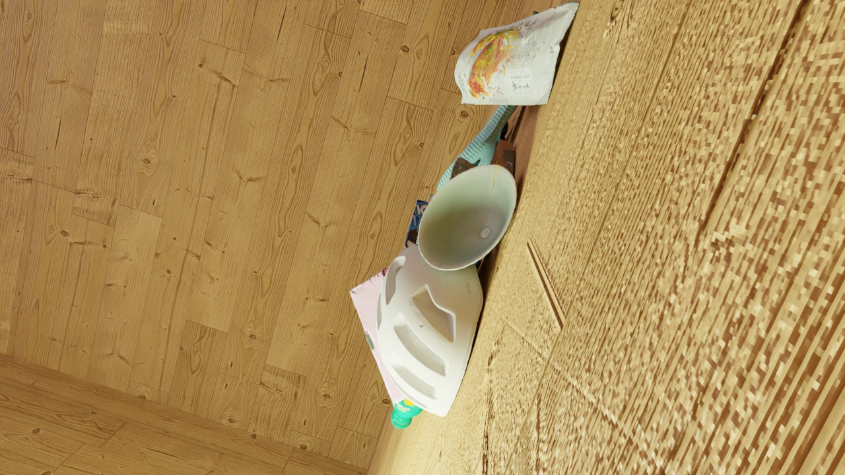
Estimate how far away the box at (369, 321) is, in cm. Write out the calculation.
Edge pixels: (372, 276), (394, 403)
Real size ≈ 23.7 cm
Size in pixels = √((394 - 372)² + (403 - 276)²) = 129 px
Focal length ≈ 610 px
Depth = focal length × real size / size in pixels = 610 × 23.7 / 129 = 112.1 cm
